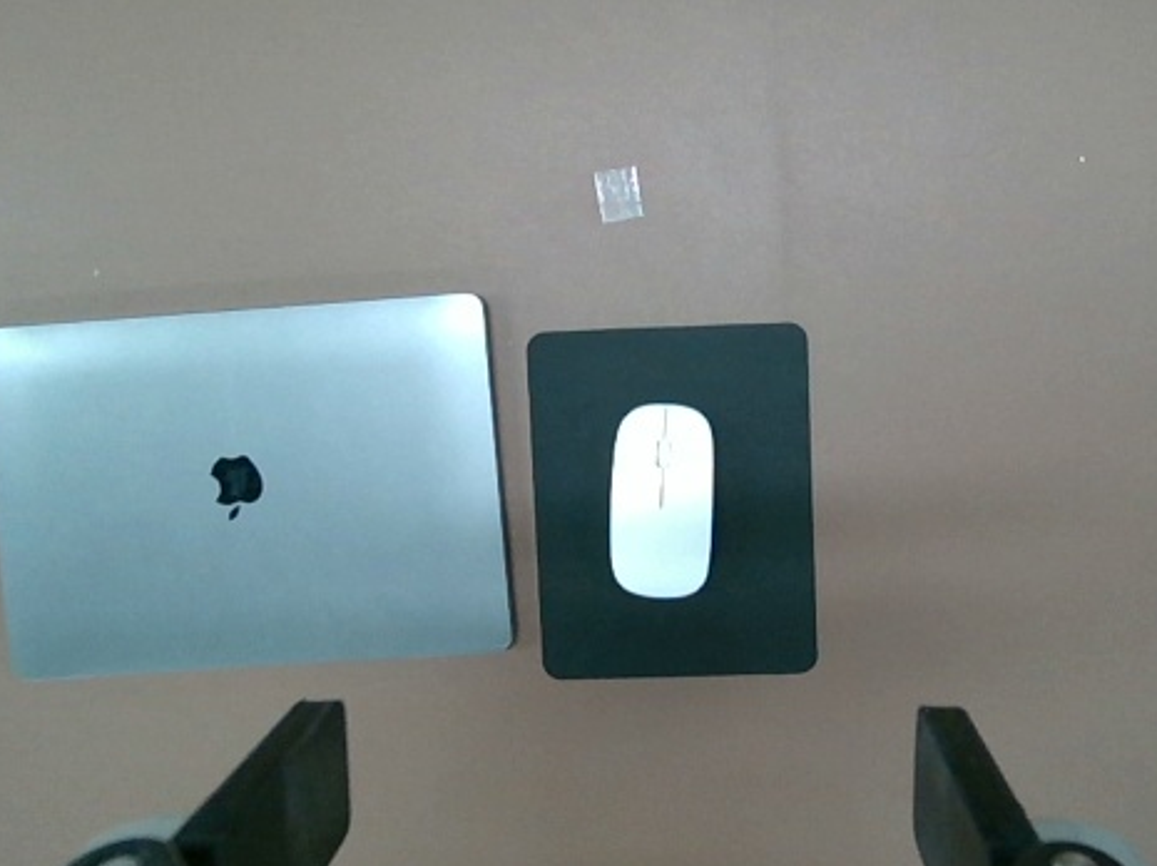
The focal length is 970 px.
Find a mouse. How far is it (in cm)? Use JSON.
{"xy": [663, 479], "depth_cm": 54.0}
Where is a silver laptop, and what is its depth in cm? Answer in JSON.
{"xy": [230, 488], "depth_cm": 56.1}
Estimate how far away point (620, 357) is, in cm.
55.8
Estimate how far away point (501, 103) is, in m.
0.551
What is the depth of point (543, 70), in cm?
54.9
